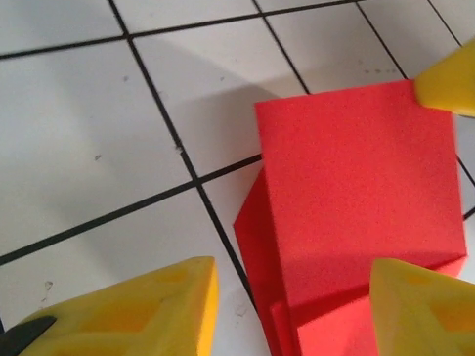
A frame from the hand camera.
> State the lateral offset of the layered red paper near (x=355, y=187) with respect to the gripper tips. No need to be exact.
3 centimeters to the right
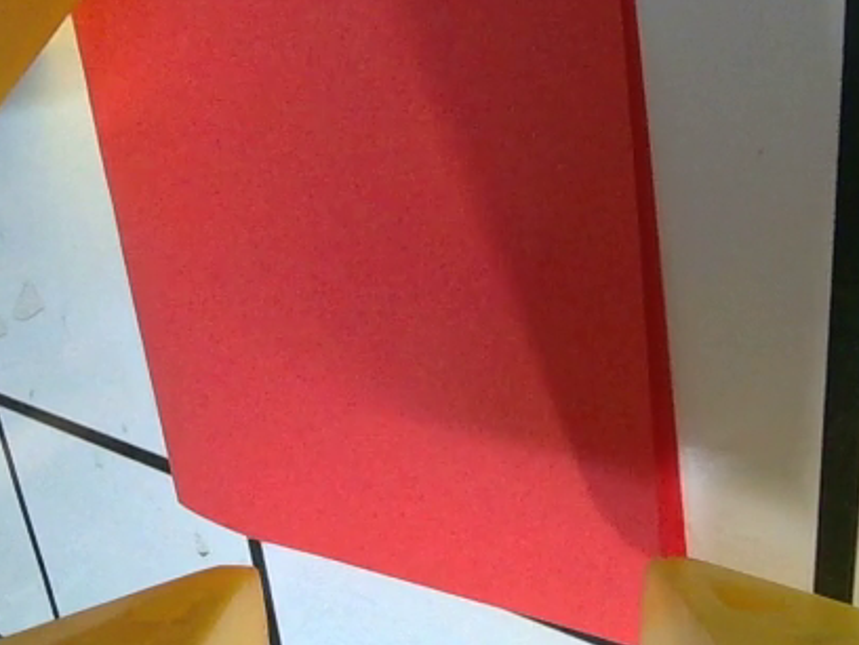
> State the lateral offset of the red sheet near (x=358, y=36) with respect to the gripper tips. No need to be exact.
1 centimeter to the left
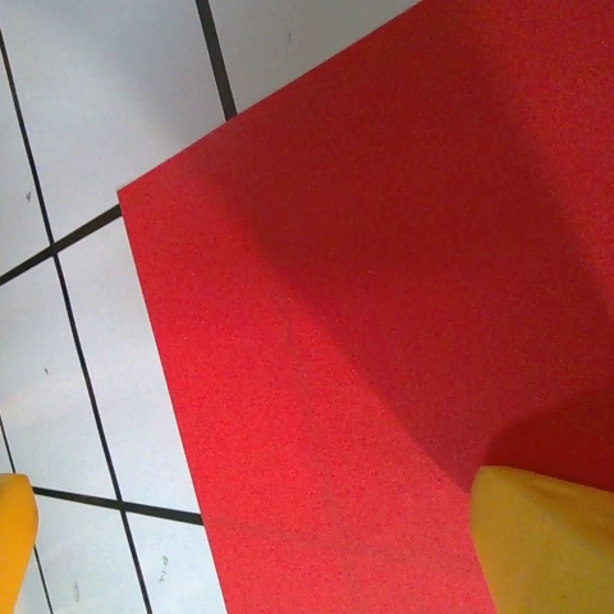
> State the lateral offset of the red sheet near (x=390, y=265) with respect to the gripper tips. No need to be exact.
3 centimeters to the right
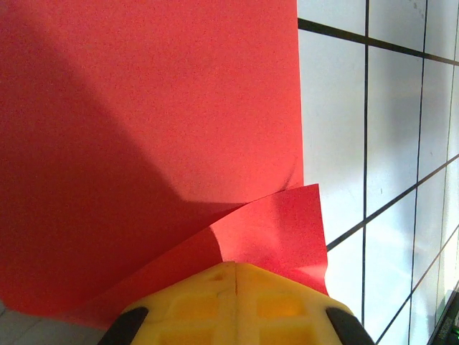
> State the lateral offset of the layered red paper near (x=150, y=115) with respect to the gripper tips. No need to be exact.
2 centimeters to the left
